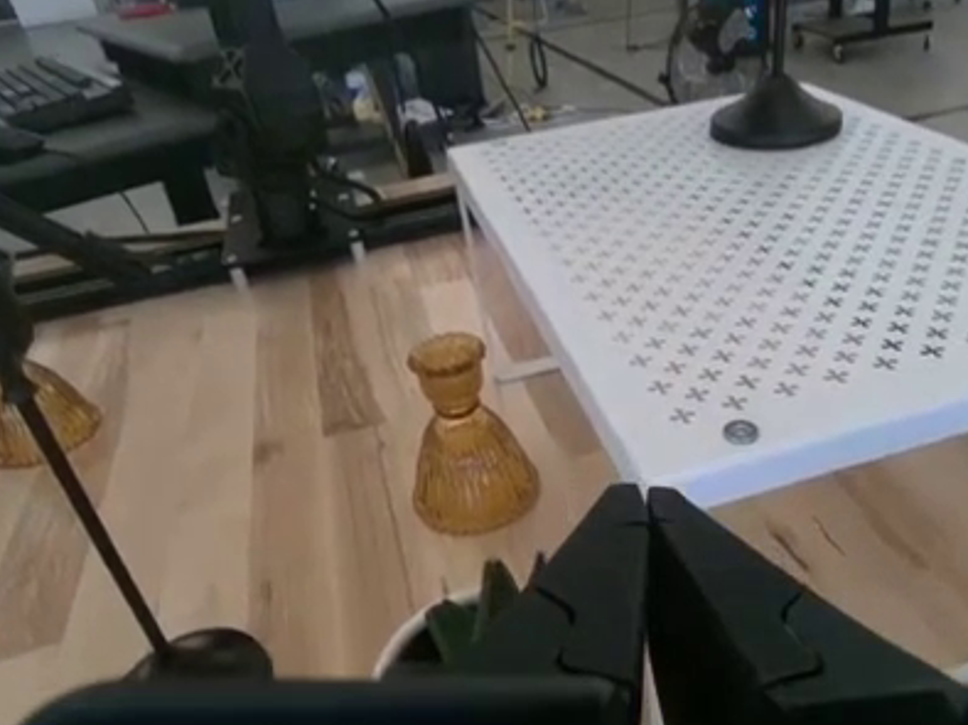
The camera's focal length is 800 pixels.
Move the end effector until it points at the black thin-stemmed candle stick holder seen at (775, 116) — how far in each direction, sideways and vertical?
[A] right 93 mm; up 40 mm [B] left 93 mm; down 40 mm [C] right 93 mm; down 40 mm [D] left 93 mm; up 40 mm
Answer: A
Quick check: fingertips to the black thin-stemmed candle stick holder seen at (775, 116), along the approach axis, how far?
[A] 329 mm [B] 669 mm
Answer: A
